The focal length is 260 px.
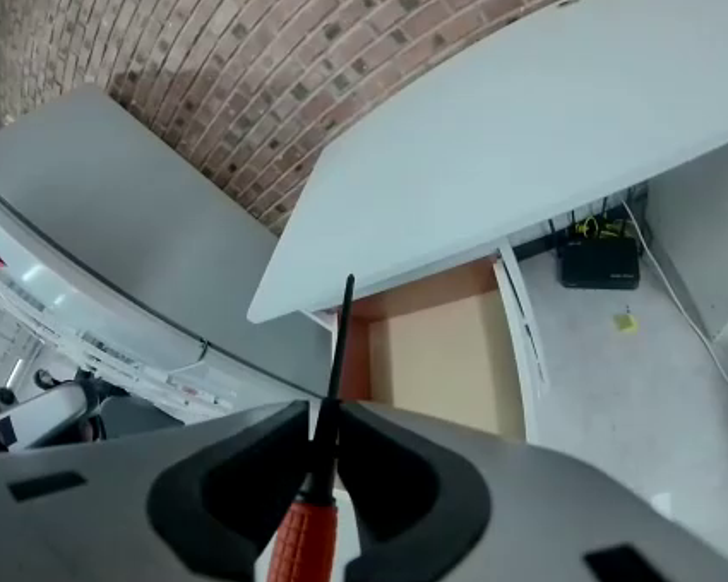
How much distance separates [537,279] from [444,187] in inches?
31.94

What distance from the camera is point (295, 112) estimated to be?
2.062ft

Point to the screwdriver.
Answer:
[300, 557]

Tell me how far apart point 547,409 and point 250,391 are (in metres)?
0.896

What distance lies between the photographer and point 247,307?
74.6cm

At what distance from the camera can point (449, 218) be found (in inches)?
9.03

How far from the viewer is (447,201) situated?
24.4cm

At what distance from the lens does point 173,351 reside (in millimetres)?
562

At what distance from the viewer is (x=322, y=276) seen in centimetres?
30.7

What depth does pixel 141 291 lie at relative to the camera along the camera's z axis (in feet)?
1.599

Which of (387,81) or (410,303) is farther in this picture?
(387,81)

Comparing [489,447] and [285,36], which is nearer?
[489,447]

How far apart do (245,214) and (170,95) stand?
0.488 meters

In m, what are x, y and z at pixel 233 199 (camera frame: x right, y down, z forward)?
(-0.502, -0.358, 0.886)

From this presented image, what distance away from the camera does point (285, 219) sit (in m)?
0.957

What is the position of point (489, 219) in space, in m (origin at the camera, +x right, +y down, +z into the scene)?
(0.102, -0.056, 0.199)

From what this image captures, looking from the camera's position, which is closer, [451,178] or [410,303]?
[451,178]

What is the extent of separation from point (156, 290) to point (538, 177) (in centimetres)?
74.8
